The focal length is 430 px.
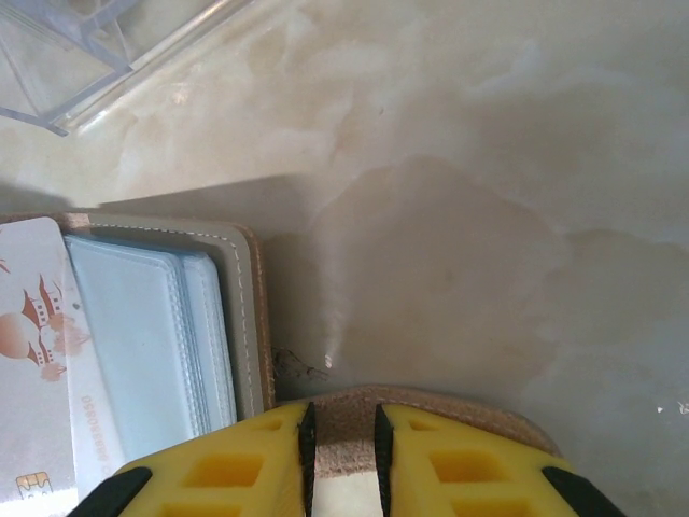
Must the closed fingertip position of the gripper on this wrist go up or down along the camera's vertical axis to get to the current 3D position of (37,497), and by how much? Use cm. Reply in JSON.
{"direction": "down", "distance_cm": 3.3}

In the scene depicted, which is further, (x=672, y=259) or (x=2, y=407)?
(x=2, y=407)

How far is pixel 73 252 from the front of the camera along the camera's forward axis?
0.107m

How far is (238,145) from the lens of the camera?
9.1 centimetres

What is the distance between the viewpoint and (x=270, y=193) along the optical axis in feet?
0.296

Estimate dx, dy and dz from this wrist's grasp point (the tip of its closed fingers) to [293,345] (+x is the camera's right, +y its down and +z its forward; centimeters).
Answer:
(-1.2, -1.6, 0.4)

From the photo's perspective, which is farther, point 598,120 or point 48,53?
point 48,53

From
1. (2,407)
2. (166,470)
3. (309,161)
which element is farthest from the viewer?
(2,407)

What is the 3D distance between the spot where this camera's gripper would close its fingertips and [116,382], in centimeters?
6.0

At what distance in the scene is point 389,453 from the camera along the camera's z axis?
3.20 inches

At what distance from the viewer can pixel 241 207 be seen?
94mm

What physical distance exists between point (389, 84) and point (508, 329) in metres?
0.050

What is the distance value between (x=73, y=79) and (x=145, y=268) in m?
0.053

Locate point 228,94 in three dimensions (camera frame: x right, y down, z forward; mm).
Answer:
(-24, -35, 89)

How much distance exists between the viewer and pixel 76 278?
107 mm

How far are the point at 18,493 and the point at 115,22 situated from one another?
13.1 cm

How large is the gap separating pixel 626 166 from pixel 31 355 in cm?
14.2

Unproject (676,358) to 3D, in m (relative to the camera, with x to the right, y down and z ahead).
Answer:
(0.055, 0.016, 0.070)

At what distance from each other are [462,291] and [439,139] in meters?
0.028

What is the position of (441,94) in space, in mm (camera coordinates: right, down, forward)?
(17, -29, 74)

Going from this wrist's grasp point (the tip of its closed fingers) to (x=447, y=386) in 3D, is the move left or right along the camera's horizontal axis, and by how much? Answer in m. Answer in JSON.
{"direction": "right", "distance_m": 0.020}

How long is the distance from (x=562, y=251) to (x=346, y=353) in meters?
0.048

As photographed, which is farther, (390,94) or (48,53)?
(48,53)

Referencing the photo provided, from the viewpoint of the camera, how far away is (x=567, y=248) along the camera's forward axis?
7.2 centimetres

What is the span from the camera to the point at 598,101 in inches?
2.58

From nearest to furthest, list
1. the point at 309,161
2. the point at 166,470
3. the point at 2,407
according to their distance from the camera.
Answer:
the point at 166,470 → the point at 309,161 → the point at 2,407

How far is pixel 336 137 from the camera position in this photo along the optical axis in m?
0.082
